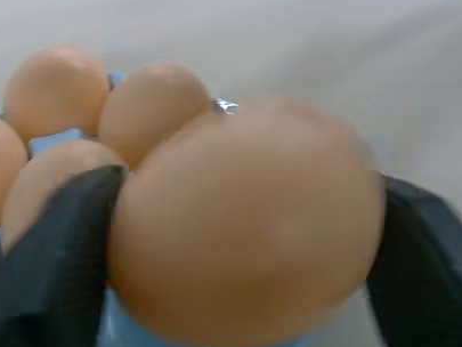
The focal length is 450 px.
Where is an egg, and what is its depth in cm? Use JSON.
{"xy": [245, 232], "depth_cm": 7.2}
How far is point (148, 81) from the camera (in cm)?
14.2
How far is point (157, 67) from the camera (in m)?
0.15
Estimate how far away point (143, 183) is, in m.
0.08
